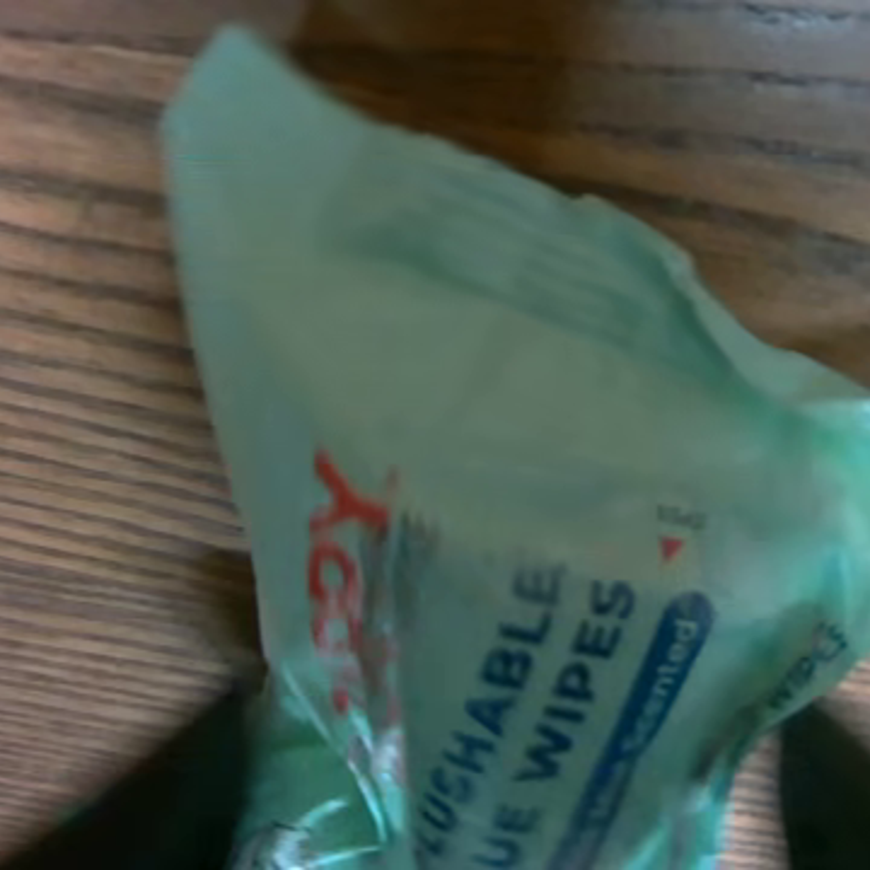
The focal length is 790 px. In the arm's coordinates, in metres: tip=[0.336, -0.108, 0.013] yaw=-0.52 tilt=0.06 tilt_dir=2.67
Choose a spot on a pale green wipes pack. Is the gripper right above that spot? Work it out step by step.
Pale green wipes pack: pixel (602, 520)
Spot straight below the gripper: (497, 715)
Gap right in the image ≈ 0.010 m
Gap up in the image ≈ 0.037 m
Image right, in the arm's axes = (cos(yaw), sin(yaw)) = (cos(-0.52), sin(-0.52)) = (0.868, -0.497)
Image up, in the arm's axes = (-sin(yaw), cos(yaw)) = (0.497, 0.868)
Move = gap right × image right + gap up × image up = 0.010 × (0.868, -0.497) + 0.037 × (0.497, 0.868) = (0.027, 0.027) m
New position = tip + move = (0.336, -0.108) + (0.027, 0.027) = (0.363, -0.081) m
Distance to move = √(0.027² + 0.027²) = 0.038 m
Lined up (within 0.02 m)? 0.038 ≥ 0.02, so no
